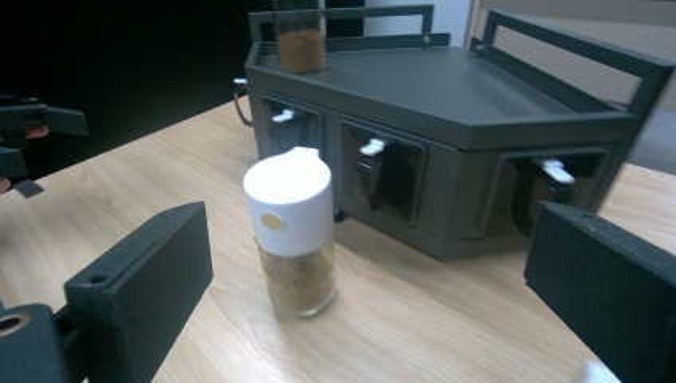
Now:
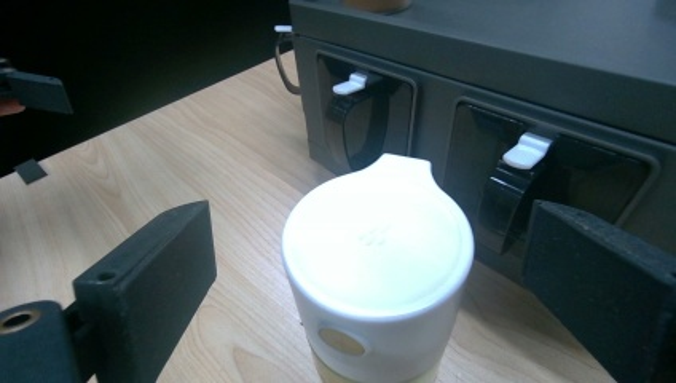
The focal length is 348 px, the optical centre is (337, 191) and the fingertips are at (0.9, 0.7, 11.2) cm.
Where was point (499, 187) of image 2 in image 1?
[361, 167]
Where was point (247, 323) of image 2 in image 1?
[217, 273]
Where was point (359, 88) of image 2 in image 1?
[289, 118]
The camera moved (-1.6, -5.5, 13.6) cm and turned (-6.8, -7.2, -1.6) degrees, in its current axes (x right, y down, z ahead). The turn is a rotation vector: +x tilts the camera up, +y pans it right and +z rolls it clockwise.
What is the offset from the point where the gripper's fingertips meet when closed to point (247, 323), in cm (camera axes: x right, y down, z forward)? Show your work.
Match in image 1: (217, 273)
Lens distortion: small
Corrected for the turn = (217, 273) rotated by (6.8, 7.2, 1.6) degrees = (264, 226)
Parallax in y = 226 − 323 = -97 px
Pixels from centre = 226 − 191 = 35 px
Depth = (focal length × move down − pixels from centre × move ahead) ÷ parallax = (348 × (-5.5) − 35 × 13.6) ÷ (-97) = (-1914 − 476) ÷ (-97) = -2390 ÷ (-97) = 24.6 cm
Right of the camera = (x − centre x) × depth ÷ focal length = (247 − 337) × 24.6 ÷ 348 = -6.4 cm
Down from the camera = (y − centre y) × depth ÷ focal length = (323 − 191) × 24.6 ÷ 348 = 9.3 cm
Offset = (right, down, depth) − fingertips = (-6.4, 9.3, 24.6) − (0.9, 0.7, 11.2) = (-7.3, 8.6, 13.4) cm
If I closed now, would that point be between the fingertips? no
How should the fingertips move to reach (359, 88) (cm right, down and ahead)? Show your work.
Match in image 1: (289, 118)
Lens distortion: small
Corrected for the turn = (289, 118) rotated by (6.8, 7.2, 1.6) degrees = (335, 74)
Parallax in x = 335 − 359 = -24 px
Pixels from centre = 335 − 337 = -2 px
Depth = (focal length × move right − pixels from centre × move ahead) ÷ parallax = (348 × (-1.6) − (-2) × 13.6) ÷ (-24) = (-556.8 − (-27.2)) ÷ (-24) = -529.6 ÷ (-24) = 22.1 cm
Right of the camera = (x − centre x) × depth ÷ focal length = (359 − 337) × 22.1 ÷ 348 = 1.4 cm
Down from the camera = (y − centre y) × depth ÷ focal length = (88 − 191) × 22.1 ÷ 348 = -6.5 cm
Offset = (right, down, depth) − fingertips = (1.4, -6.5, 22.1) − (0.9, 0.7, 11.2) = (0.5, -7.2, 10.9) cm
If I closed now, would that point be between the fingertips? no
